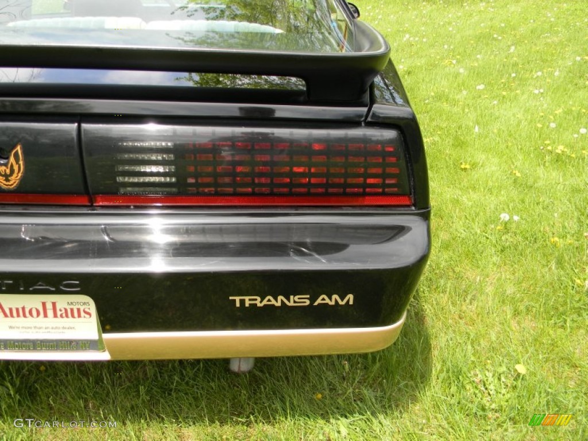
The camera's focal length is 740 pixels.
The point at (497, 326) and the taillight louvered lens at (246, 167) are 0.91 m apart.
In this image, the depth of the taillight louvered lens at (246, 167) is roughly 1.42 m.
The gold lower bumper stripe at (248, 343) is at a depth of 1.46 m.
